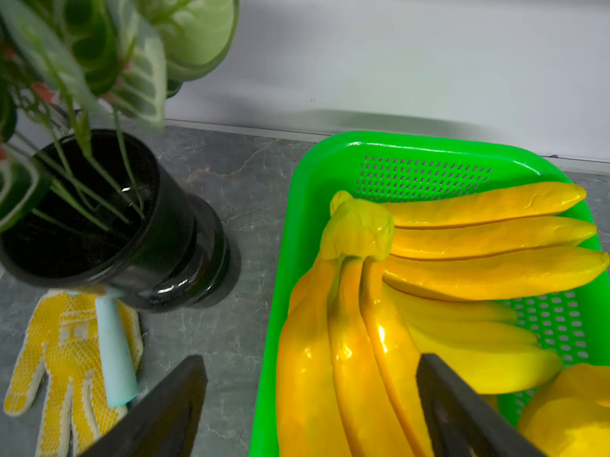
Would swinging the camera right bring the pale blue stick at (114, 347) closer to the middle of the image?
no
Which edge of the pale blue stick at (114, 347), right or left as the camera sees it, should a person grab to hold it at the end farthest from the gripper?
left
